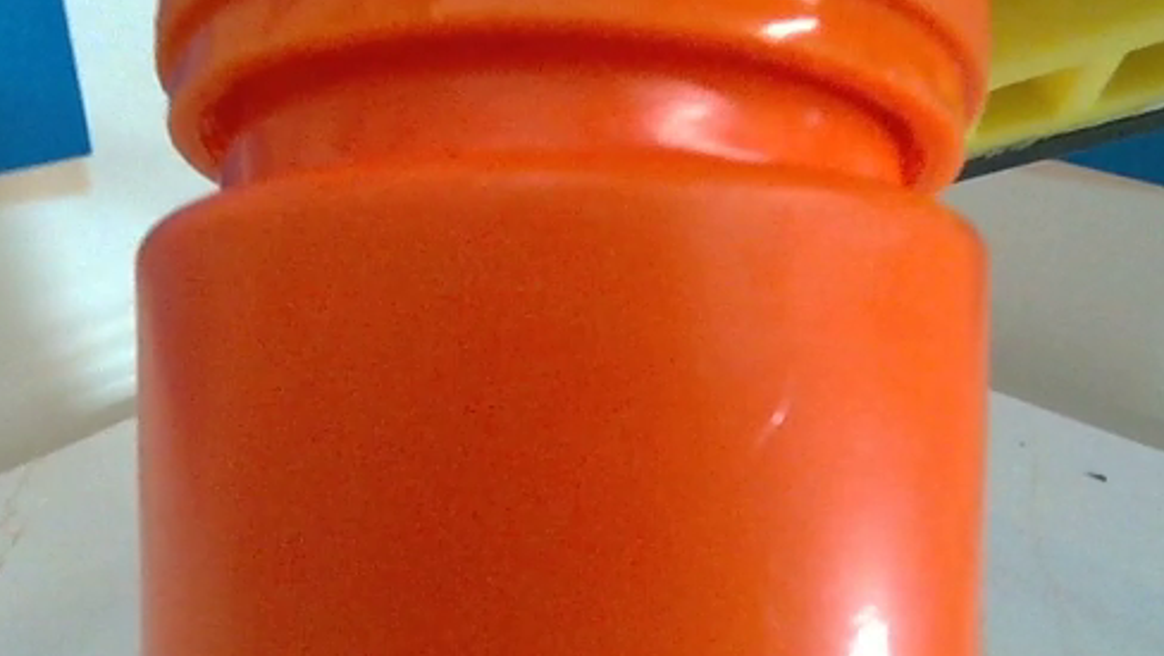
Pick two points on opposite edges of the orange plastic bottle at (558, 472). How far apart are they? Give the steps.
Real size ≈ 5.2 cm
Opposite edges: (144, 472), (979, 472)
Size in the image = 979 - 144 = 835 px
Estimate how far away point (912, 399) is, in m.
0.054
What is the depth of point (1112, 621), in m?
0.409
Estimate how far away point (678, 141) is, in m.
0.052
